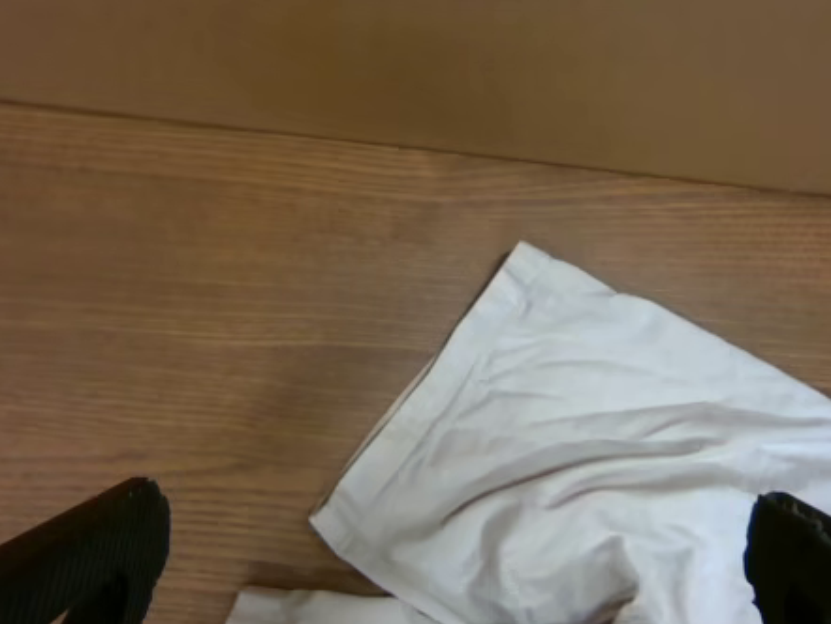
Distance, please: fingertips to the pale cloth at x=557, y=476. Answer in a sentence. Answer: The Euclidean distance from the gripper fingertips to the pale cloth at x=557, y=476 is 0.354 m.
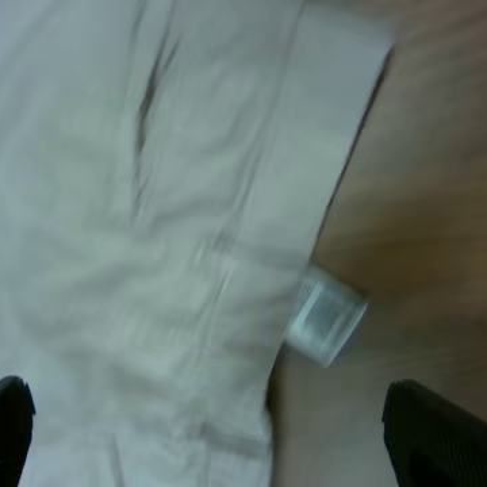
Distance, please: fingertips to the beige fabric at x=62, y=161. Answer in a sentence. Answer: The Euclidean distance from the gripper fingertips to the beige fabric at x=62, y=161 is 0.211 m.
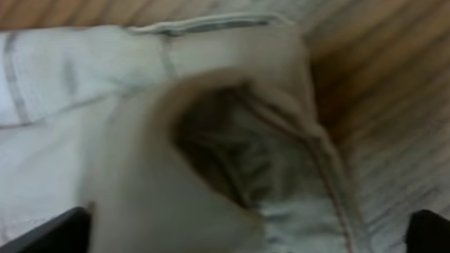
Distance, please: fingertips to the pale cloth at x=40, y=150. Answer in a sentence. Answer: The Euclidean distance from the gripper fingertips to the pale cloth at x=40, y=150 is 0.098 m.
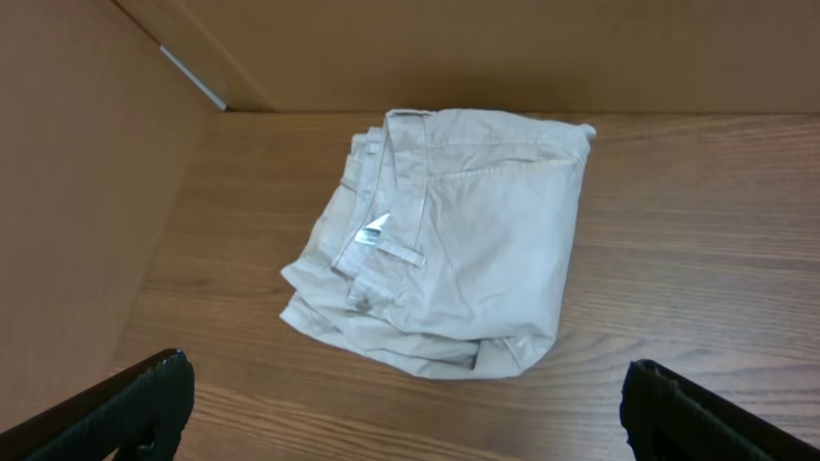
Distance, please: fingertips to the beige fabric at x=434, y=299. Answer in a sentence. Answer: The Euclidean distance from the gripper fingertips to the beige fabric at x=434, y=299 is 0.356 m.
